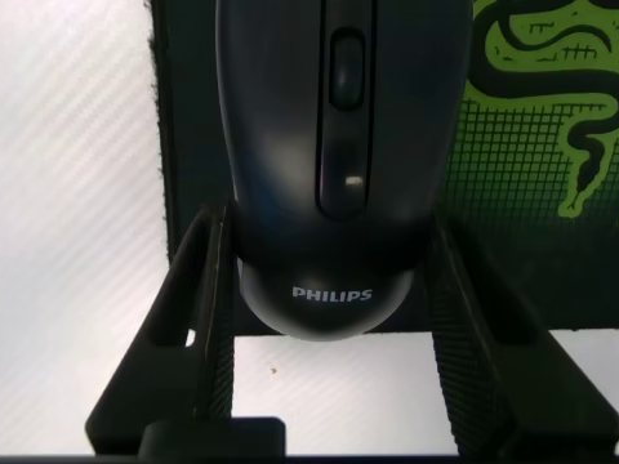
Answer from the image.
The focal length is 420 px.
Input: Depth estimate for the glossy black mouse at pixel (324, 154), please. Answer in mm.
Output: 91mm
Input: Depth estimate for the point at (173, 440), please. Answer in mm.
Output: 60mm
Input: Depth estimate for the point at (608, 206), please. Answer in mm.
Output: 174mm
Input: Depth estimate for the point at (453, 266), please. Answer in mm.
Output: 96mm
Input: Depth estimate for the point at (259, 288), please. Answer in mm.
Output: 112mm
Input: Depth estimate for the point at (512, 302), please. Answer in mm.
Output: 89mm
